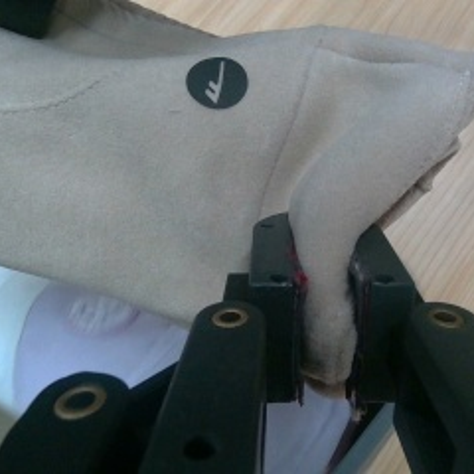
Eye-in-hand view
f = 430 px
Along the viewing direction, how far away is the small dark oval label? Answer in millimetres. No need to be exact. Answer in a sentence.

The estimated depth of the small dark oval label from the camera is 111 millimetres.

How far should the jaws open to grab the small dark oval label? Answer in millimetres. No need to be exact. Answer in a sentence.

The estimated width of the small dark oval label is 16 millimetres.

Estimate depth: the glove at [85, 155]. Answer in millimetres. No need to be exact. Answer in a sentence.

In camera coordinates, the glove at [85, 155] has a depth of 103 millimetres.

